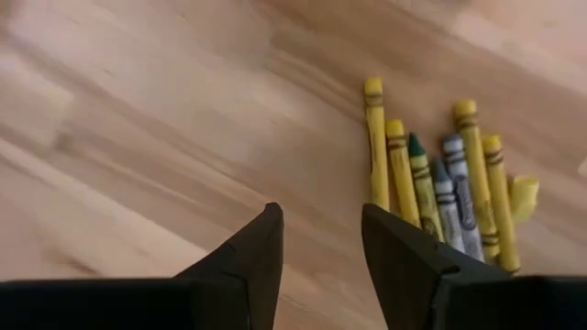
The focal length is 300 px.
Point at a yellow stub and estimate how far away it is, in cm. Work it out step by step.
Location: (525, 188)
Edge pixels: (524, 176), (524, 222)
Apparent size = 222 - 176 = 46 px
Real size ≈ 2.4 cm
Distance = focal length · real size / apparent size = 300 · 2.4 / 46 = 15.7 cm
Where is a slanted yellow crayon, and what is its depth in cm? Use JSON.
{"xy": [492, 142], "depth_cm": 14.8}
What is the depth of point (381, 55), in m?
0.153
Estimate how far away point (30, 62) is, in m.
0.168
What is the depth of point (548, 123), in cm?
14.9
